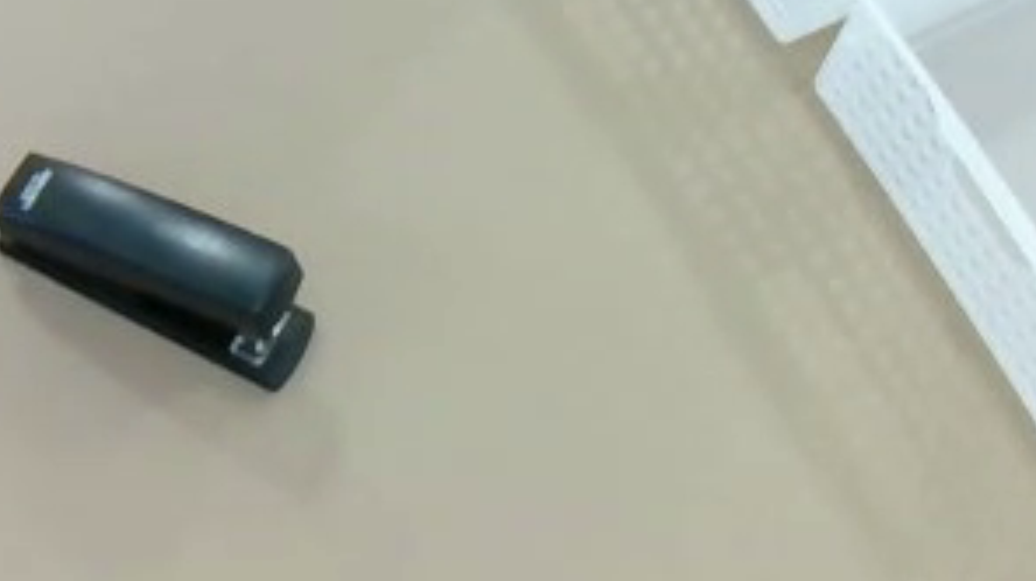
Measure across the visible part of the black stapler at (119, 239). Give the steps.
Actual size ≈ 12.0 cm
Edges: (8, 184), (309, 334)
Apparent size = √((309 - 8)² + (334 - 184)²) = 336 px
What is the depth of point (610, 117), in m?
0.522
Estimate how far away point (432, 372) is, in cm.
46.9
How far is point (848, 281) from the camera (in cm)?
51.4
